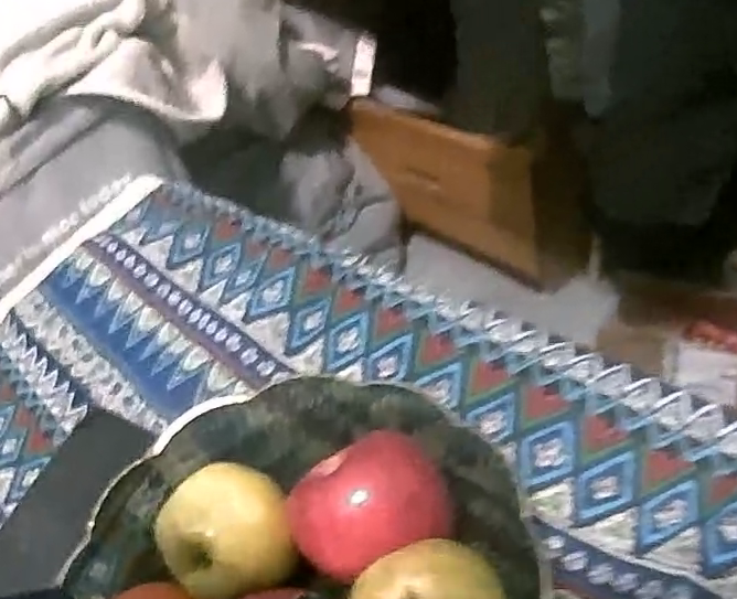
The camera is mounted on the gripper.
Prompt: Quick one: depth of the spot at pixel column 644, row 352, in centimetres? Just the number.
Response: 62.9

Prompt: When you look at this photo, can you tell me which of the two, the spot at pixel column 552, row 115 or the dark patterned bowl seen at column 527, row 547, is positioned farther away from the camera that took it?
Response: spot at pixel column 552, row 115

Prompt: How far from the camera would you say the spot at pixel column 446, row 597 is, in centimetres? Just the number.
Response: 21.4

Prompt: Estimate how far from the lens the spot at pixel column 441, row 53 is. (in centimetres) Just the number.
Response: 103.4

